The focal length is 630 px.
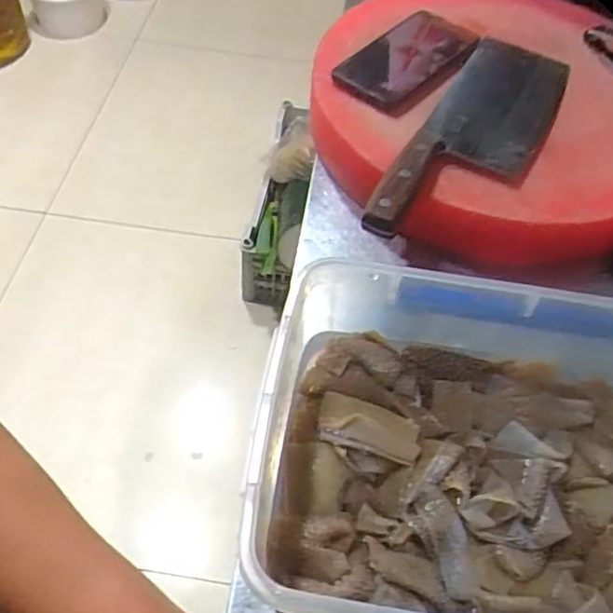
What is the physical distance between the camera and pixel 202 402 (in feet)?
4.38

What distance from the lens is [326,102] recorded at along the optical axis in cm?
58.4

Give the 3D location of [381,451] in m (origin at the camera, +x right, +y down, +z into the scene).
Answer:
(0.048, 0.093, 0.407)

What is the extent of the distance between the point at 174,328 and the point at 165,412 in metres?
0.20

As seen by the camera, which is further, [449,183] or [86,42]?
[86,42]

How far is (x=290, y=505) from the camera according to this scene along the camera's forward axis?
1.256 feet

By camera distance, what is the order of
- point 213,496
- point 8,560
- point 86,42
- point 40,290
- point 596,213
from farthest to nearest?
point 86,42, point 40,290, point 213,496, point 596,213, point 8,560

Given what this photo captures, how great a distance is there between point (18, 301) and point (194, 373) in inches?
19.90

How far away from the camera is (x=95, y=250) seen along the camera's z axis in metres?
1.58

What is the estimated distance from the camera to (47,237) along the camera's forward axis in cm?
163.6

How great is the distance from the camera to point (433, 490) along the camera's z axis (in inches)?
15.33

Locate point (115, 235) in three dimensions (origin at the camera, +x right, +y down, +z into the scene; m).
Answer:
(-0.483, -0.181, 1.607)

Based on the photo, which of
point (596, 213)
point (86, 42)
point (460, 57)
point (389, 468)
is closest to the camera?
point (389, 468)

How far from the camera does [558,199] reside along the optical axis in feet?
1.70

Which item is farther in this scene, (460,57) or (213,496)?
(213,496)

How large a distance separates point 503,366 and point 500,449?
0.06 m

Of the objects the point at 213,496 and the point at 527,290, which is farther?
the point at 213,496

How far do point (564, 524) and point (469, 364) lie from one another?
11.8 cm

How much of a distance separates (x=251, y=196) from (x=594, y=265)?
1097 millimetres

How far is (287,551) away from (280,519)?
0.067 feet

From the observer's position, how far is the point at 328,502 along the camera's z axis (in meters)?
0.39

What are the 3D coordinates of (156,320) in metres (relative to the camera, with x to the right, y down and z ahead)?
(-0.341, 0.031, 1.448)

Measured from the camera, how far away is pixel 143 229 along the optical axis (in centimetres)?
161.4
